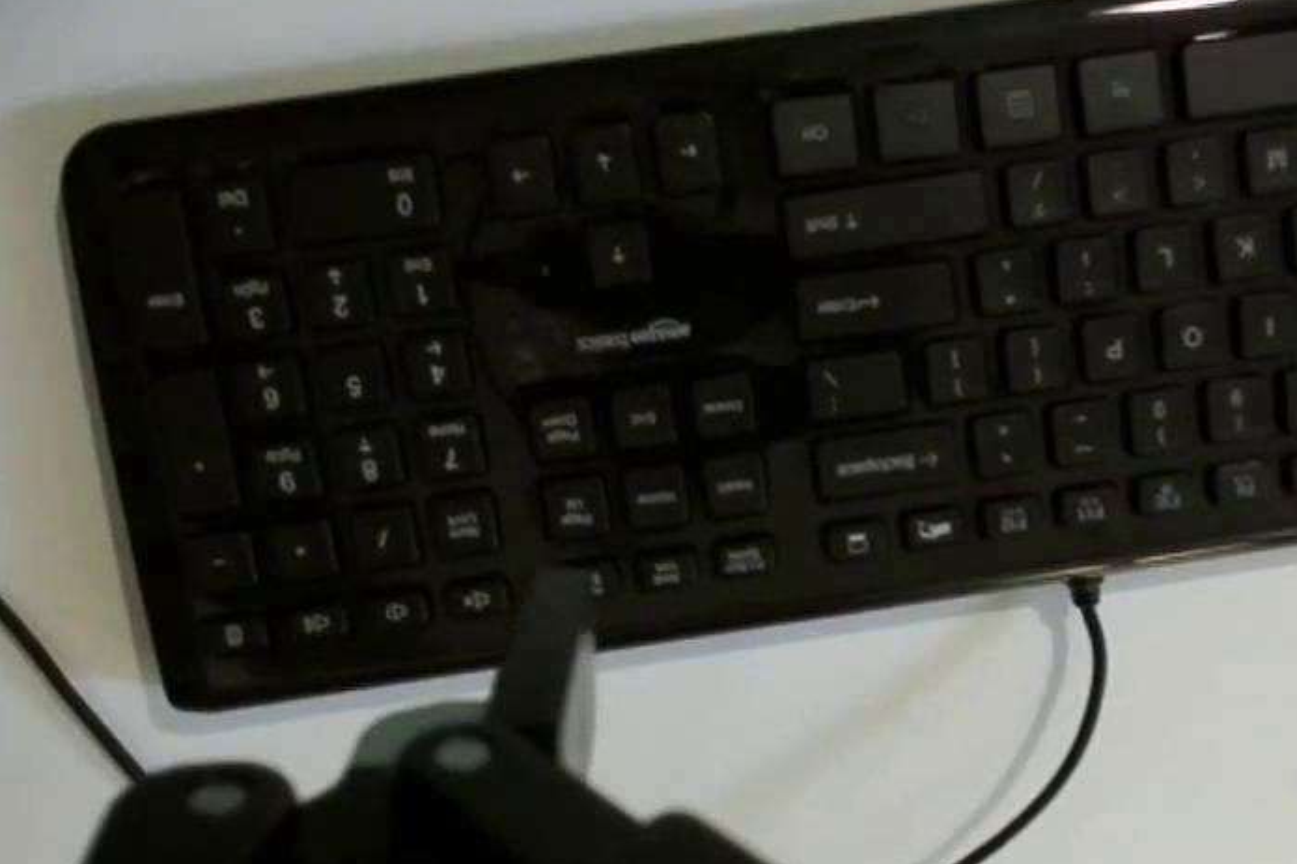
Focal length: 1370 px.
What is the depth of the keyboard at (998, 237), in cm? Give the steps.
True size ≈ 13.6 cm
Opposite edges: (965, 9), (1049, 576)
Size in pixels = √((1049 − 965)² + (576 − 9)²) = 573 px
Distance = focal length × true size ÷ size in pixels = 1370 × 13.6 ÷ 573 = 32.5 cm
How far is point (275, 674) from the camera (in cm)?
32.6
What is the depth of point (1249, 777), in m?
0.373
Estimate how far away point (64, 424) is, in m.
0.331
